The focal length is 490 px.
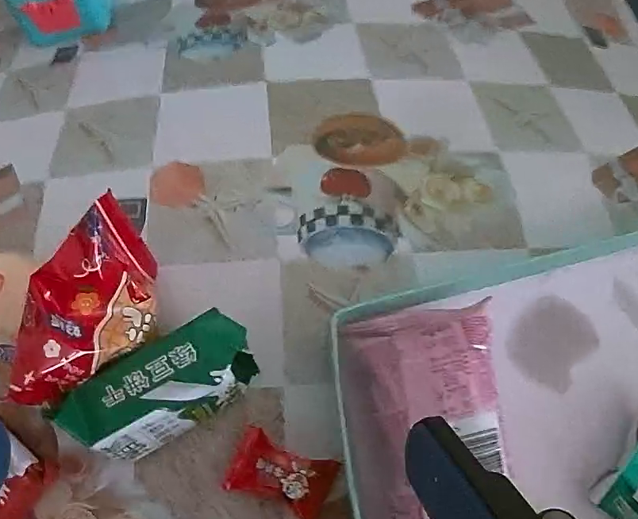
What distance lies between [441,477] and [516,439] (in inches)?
5.02

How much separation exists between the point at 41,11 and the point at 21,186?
14.6 cm

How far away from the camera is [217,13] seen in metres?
0.329

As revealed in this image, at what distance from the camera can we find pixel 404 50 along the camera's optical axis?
311mm

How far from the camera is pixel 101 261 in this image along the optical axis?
165mm

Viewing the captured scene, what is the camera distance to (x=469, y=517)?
3.26 inches

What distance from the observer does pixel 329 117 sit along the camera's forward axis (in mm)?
279

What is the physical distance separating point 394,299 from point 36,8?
31.6 cm

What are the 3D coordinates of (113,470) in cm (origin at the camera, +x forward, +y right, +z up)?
(18.7, -8.7, -9.4)

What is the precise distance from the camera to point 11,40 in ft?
1.064

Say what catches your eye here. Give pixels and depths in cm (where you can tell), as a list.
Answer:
- glass tray [544, 263]
- red bag [86, 304]: 16.5 cm
- green packet [162, 398]: 16.4 cm
- pink packet [424, 407]
- small red candy [282, 474]: 17.7 cm

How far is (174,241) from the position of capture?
0.239 metres

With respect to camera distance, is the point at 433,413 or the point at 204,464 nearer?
the point at 433,413

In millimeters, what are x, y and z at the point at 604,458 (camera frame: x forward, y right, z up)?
(195, 146, -91)

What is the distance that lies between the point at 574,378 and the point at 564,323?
2.8 cm

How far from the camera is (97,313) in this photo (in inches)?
6.61

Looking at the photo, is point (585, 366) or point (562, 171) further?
point (562, 171)
